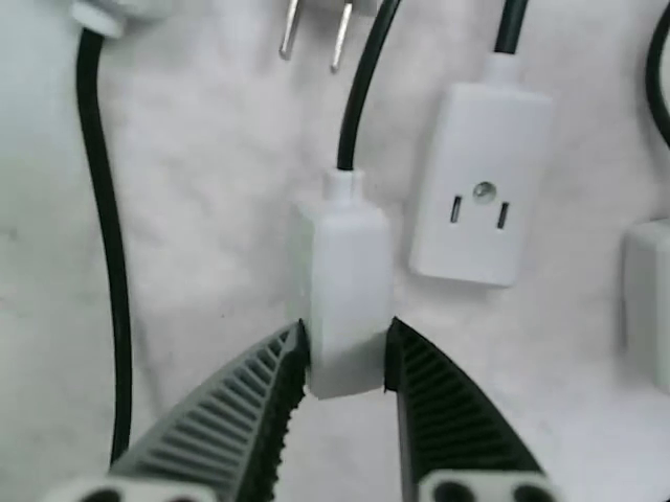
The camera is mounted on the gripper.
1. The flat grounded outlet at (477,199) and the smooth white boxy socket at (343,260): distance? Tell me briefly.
Best guess: 3.7 cm.
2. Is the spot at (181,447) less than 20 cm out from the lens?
Yes.
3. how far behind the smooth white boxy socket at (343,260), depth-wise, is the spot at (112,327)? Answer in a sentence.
The spot at (112,327) sits 5.2 cm further back.
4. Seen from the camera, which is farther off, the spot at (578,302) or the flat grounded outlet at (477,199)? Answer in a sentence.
I'd go with the spot at (578,302).
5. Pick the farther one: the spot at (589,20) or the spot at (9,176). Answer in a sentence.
The spot at (9,176) is the more distant one.
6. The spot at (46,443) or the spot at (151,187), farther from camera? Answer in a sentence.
It's the spot at (46,443).
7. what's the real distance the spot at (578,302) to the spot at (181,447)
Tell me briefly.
Approximately 12.5 cm.
